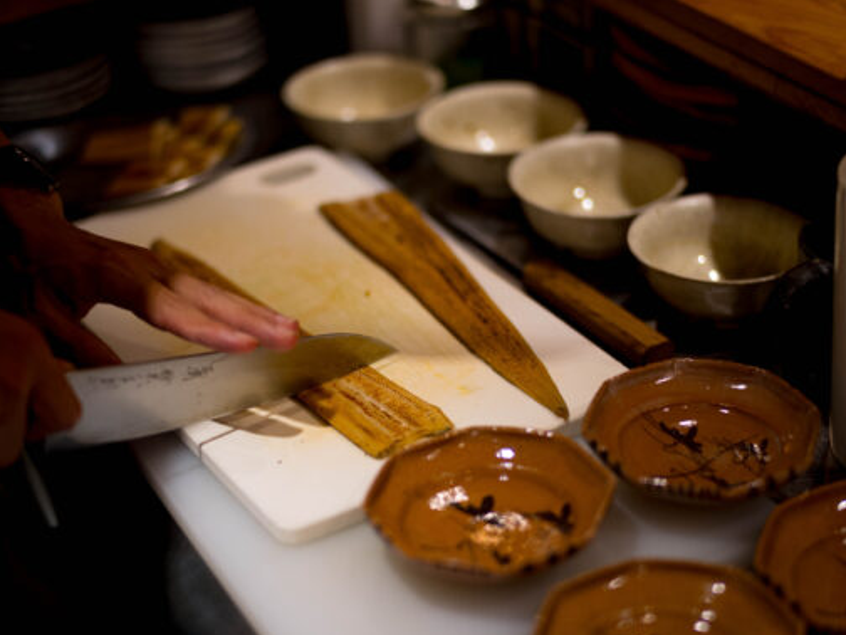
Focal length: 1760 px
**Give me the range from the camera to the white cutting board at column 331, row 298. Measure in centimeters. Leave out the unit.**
120.4

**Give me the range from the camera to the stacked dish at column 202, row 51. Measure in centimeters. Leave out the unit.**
149.9

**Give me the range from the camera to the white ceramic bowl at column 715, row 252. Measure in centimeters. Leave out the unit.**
119.4

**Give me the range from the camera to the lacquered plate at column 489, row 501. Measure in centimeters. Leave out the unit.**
98.9

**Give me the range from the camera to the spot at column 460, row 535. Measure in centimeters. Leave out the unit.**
97.2

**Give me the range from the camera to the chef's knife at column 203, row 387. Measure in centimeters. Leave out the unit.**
106.2

